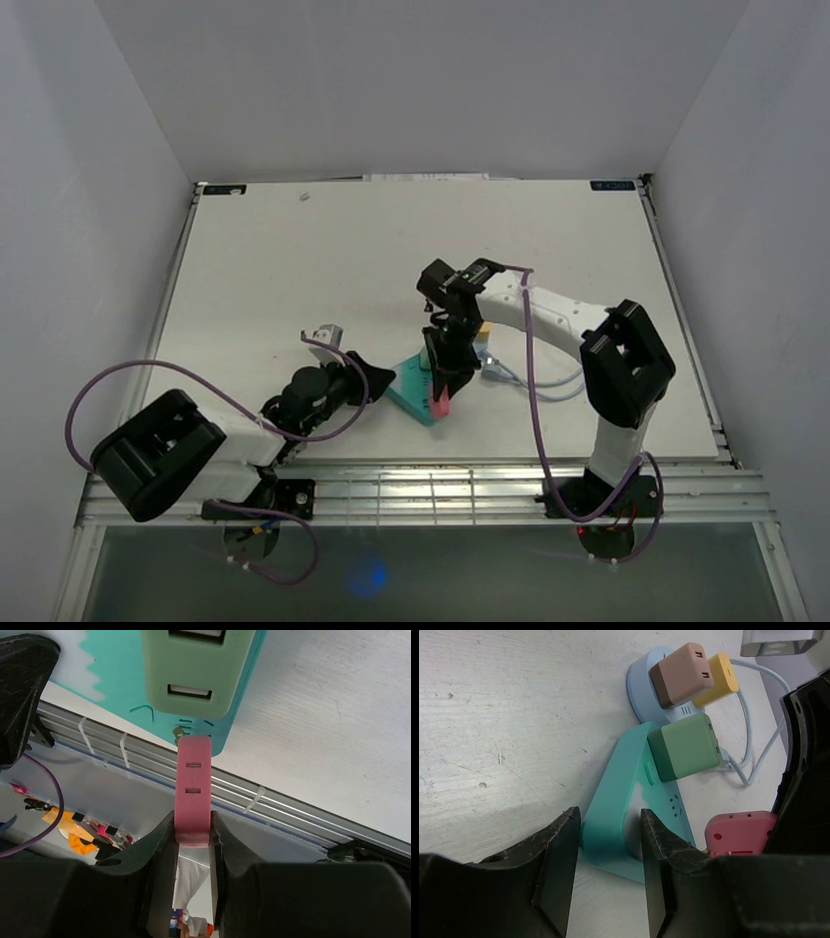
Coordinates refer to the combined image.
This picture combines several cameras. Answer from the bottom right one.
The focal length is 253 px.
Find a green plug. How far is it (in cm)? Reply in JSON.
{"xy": [685, 749], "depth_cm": 18.4}
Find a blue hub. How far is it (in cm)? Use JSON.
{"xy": [641, 685], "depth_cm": 23.9}
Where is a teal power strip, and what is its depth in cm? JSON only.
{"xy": [615, 800], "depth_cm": 15.2}
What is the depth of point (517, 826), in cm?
15.6
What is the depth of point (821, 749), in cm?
13.4
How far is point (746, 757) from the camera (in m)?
0.418
